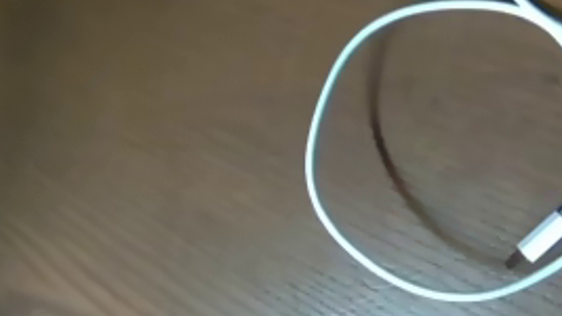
**Question:** How far off is pixel (194, 209) from pixel (182, 306) (centimetres)? Format: JSON
**Answer:** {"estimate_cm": 4.3}

**Question:** How far off is pixel (293, 295) from pixel (268, 234) (centimetres)? Format: JSON
**Answer:** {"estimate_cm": 2.6}

**Question:** How far off is pixel (163, 171) from pixel (474, 255) (centimetres)? Format: JSON
**Answer:** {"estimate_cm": 13.8}

**Question:** From where this photo was taken, how far away is pixel (268, 234) (centimetres)? Format: JSON
**Answer:** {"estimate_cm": 27.3}

